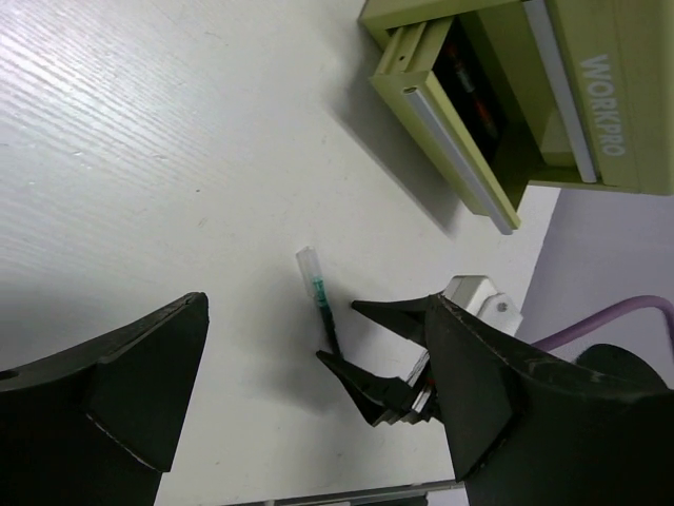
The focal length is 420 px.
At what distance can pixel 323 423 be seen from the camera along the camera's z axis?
0.406m

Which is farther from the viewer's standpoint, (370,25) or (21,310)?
(370,25)

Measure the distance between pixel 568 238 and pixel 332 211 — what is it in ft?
2.058

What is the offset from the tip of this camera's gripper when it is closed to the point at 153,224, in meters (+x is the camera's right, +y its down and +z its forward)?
(-0.102, -0.037, 0.101)

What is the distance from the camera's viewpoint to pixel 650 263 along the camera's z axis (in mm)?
693

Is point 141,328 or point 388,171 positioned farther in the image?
point 388,171

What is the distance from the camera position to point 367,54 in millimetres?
348

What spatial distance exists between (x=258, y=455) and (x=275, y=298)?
14.0 cm

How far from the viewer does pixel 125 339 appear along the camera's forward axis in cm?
9.9

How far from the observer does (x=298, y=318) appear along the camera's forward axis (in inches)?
13.91

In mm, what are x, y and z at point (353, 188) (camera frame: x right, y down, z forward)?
(22, -61, 369)

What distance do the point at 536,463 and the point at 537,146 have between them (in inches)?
18.67

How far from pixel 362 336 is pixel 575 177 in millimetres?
284

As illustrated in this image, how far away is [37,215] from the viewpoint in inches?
8.21

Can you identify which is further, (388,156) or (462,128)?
(388,156)

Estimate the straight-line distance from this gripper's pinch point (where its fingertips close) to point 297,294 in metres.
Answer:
0.199

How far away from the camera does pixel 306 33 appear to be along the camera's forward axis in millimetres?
302

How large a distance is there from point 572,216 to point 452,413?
2.681 feet

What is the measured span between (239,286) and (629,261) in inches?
28.24

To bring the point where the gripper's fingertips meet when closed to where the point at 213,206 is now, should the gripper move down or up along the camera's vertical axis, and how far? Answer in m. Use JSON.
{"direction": "up", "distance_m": 0.051}

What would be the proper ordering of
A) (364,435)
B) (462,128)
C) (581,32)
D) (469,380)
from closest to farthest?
(469,380) < (581,32) < (462,128) < (364,435)

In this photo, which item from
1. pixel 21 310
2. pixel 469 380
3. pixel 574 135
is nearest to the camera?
pixel 469 380

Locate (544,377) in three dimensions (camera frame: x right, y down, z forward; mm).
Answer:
(39, 22, 74)

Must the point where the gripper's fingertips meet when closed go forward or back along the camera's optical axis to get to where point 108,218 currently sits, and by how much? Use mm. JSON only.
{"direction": "forward", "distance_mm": 83}

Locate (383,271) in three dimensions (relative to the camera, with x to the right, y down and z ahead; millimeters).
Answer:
(56, 15, 426)

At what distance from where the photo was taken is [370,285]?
41.4cm

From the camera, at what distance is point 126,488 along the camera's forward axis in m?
0.093
